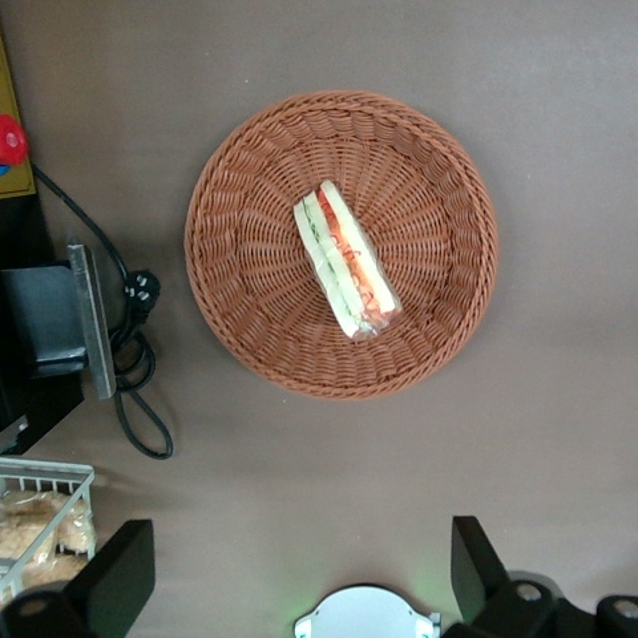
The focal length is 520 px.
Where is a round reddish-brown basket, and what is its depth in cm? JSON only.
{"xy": [255, 160], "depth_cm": 48.3}
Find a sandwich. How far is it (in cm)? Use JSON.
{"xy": [344, 259], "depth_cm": 44.5}
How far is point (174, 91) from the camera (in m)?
0.484
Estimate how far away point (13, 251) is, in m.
0.475
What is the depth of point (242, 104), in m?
0.488
